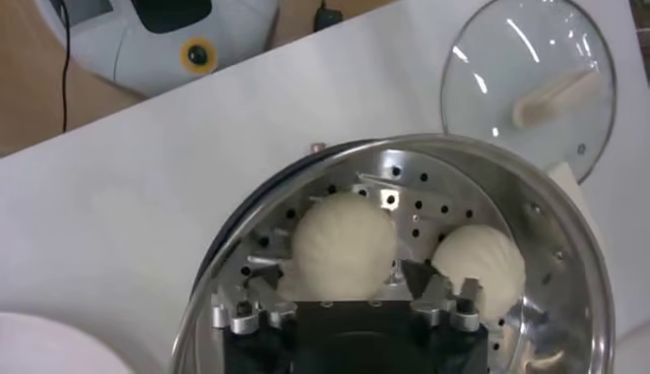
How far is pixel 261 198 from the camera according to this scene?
0.598ft

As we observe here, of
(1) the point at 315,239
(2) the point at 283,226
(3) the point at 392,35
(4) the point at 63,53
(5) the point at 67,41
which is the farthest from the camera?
(4) the point at 63,53

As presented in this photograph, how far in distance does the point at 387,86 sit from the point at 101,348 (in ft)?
1.394

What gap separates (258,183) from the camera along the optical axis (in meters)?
0.386

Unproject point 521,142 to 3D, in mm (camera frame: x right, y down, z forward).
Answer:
(271, -70, 465)

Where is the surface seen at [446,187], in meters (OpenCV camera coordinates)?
(0.099, -0.005, 0.277)

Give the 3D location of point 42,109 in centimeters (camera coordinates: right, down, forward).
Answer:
(-79.7, -23.4, 92.5)

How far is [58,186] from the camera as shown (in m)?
0.339

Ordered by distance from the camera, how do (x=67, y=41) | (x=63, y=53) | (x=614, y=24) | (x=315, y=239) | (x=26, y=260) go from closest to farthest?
1. (x=315, y=239)
2. (x=26, y=260)
3. (x=614, y=24)
4. (x=67, y=41)
5. (x=63, y=53)

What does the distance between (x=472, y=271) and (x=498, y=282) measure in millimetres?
19

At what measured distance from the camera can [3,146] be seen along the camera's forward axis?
915 millimetres

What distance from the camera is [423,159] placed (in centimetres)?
26.9

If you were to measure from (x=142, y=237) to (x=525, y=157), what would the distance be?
1.643 ft

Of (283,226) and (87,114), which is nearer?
(283,226)

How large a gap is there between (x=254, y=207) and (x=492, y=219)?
0.212m

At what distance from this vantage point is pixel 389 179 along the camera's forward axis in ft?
0.872

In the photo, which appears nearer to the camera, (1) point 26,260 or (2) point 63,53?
(1) point 26,260

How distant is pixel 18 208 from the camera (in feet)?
1.090

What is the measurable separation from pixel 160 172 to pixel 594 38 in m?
0.611

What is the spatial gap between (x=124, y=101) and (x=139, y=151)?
2.383ft

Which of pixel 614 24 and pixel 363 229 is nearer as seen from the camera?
pixel 363 229

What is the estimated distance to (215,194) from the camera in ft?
1.234

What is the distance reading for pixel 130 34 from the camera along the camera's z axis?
80.5cm
